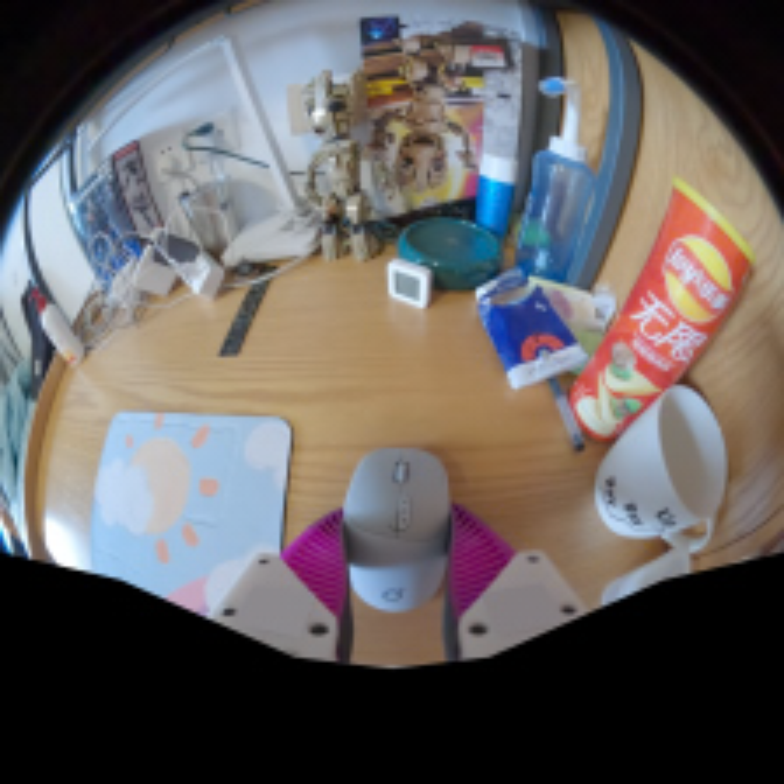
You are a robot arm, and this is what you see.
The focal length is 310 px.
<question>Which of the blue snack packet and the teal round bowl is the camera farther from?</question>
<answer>The teal round bowl</answer>
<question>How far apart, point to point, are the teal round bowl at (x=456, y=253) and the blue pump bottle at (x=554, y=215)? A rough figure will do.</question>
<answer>0.12 m</answer>
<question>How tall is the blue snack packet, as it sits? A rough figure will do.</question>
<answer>0.03 m</answer>
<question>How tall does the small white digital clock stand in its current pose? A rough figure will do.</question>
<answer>0.04 m</answer>
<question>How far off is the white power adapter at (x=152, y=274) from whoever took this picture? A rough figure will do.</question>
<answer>0.32 m</answer>
